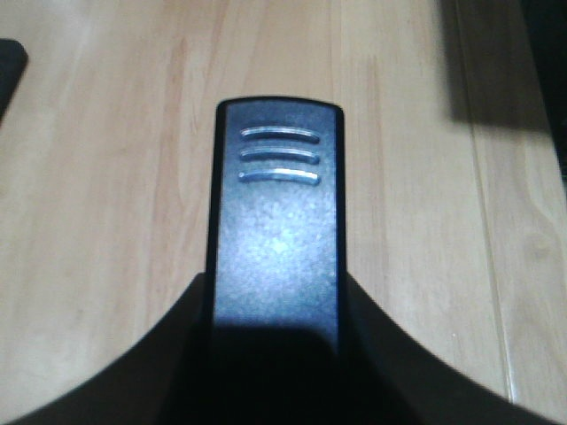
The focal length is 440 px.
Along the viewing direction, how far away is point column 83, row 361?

roughly 189 millimetres

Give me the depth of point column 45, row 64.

roughly 256 millimetres

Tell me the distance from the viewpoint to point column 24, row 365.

roughly 191 millimetres

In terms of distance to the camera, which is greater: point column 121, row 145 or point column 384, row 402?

point column 121, row 145

